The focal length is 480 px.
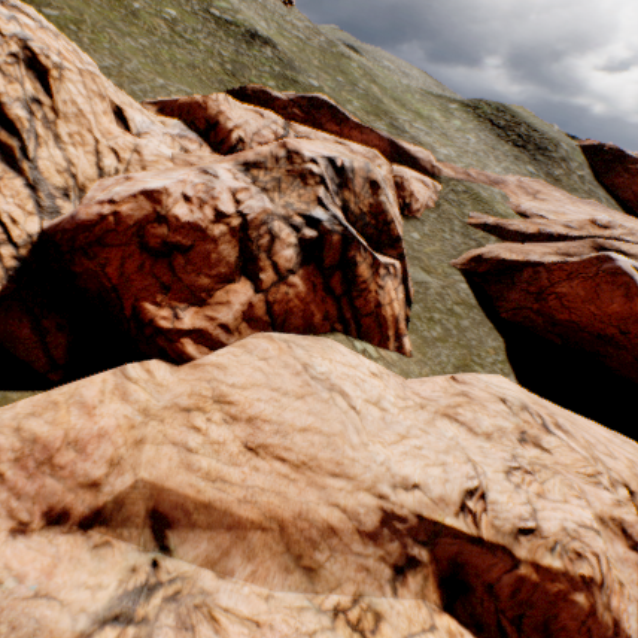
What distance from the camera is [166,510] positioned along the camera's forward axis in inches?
406

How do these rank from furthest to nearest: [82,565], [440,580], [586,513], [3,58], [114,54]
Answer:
[114,54], [3,58], [586,513], [440,580], [82,565]

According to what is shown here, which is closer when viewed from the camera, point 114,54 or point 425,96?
point 114,54

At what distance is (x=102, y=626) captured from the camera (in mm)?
8080

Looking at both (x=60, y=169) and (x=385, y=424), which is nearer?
(x=385, y=424)

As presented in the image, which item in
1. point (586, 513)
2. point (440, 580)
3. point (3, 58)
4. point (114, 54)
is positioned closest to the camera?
point (440, 580)

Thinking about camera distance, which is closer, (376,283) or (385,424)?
(385,424)

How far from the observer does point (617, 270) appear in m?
24.0

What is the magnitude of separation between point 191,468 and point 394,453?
5387 millimetres

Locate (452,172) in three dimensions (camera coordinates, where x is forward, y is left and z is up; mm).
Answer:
(41390, -11079, 12558)

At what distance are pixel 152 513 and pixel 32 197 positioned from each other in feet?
36.0

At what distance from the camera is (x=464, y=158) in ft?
155

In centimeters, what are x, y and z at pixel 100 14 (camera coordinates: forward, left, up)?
(3390, 1683, 2345)

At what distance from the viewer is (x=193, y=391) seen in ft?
40.8

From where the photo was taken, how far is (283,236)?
16.3 metres

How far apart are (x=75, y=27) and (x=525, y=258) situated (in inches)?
1268

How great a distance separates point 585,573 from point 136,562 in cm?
988

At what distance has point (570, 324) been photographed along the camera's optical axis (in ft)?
87.3

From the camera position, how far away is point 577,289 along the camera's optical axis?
25.3m

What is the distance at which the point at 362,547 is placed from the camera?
444 inches

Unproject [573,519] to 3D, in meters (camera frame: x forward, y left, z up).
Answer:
(12.79, -6.15, -4.90)

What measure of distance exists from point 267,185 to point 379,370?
7.90m

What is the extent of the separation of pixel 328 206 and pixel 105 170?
357 inches
